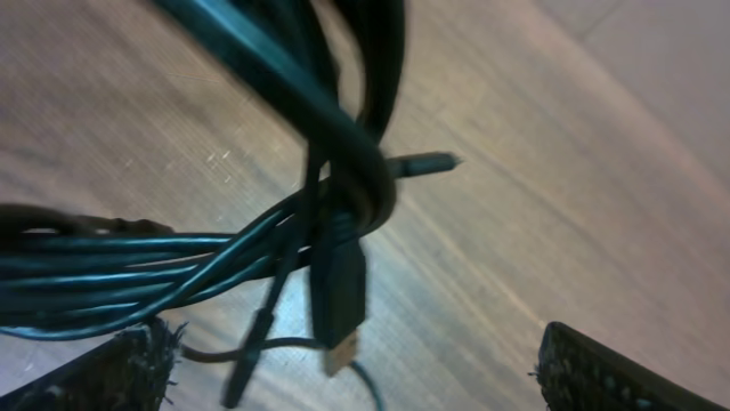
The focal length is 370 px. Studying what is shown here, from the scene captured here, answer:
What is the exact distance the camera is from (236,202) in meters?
0.261

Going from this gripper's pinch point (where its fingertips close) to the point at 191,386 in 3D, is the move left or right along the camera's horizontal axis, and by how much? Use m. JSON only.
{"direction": "left", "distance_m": 0.100}

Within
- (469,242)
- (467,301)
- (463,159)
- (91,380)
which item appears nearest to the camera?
(91,380)

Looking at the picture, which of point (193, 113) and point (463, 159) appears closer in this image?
point (193, 113)

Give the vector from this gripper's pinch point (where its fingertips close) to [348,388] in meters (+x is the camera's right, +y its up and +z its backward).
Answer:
(-0.009, -0.088, -0.150)

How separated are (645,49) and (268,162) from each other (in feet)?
1.592

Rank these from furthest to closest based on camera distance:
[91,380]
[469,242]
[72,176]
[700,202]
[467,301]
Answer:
[700,202] > [469,242] > [467,301] > [72,176] > [91,380]

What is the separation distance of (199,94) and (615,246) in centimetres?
41.9

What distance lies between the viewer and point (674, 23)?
1.389ft

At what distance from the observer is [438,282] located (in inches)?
11.61

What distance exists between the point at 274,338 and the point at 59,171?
6.74 inches

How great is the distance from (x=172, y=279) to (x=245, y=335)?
0.145 meters

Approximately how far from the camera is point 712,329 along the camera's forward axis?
0.388 meters

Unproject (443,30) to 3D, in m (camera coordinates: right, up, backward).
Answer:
(0.088, 0.189, -0.401)

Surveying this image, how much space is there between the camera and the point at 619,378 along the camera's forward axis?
0.067 metres

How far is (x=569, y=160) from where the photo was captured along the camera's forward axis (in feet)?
1.314

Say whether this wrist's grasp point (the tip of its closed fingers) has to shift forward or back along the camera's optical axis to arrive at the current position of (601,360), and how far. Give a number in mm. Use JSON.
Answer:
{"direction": "back", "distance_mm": 22}

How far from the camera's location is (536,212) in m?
0.358

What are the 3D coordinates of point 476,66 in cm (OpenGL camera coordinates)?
(12.4, 14.8, -39.9)

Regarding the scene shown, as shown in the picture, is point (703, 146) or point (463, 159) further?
point (703, 146)

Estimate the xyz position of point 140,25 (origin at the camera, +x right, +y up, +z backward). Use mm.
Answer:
(-170, 137, -282)

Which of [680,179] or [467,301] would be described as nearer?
[467,301]

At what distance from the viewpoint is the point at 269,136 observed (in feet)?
0.943

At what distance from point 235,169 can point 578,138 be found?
0.374 m

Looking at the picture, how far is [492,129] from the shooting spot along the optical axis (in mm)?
375

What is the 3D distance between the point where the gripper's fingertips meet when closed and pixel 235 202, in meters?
0.192

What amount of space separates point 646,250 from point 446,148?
25.4 centimetres
